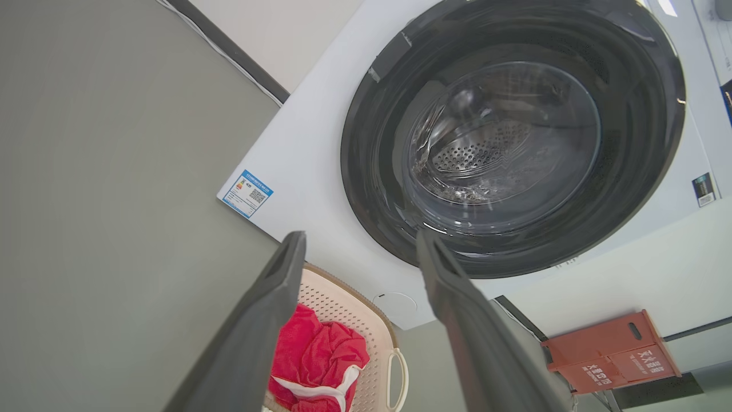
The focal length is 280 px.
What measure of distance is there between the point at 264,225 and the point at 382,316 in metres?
0.33

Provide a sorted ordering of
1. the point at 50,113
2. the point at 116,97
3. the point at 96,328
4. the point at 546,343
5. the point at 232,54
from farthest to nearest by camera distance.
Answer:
the point at 546,343 → the point at 232,54 → the point at 116,97 → the point at 50,113 → the point at 96,328

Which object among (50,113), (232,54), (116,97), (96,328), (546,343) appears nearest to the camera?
(96,328)

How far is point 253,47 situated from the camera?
3.313ft

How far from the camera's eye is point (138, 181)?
1.719 ft

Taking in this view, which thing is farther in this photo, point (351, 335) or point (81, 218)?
point (351, 335)

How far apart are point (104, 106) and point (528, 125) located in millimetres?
794

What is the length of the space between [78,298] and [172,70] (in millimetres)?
612

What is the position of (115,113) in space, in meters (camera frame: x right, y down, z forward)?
(-0.502, -0.215, 0.552)

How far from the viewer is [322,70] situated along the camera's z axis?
42.7 centimetres

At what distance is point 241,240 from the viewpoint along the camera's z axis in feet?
2.05

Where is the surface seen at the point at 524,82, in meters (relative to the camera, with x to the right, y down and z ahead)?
(0.236, -0.205, 0.416)

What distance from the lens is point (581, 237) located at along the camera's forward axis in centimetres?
52.7

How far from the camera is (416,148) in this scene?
0.51 m

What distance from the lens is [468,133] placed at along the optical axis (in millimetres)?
494

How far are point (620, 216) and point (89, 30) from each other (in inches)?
44.90

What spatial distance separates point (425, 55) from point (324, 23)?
28.74 inches

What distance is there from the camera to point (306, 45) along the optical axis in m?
0.98

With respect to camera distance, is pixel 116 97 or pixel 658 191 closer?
pixel 658 191

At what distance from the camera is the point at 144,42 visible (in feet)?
2.29

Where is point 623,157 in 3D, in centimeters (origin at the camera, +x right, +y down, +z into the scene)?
(40.9, -10.0, 43.8)

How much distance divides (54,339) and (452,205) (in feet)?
2.15

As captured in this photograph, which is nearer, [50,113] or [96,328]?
[96,328]
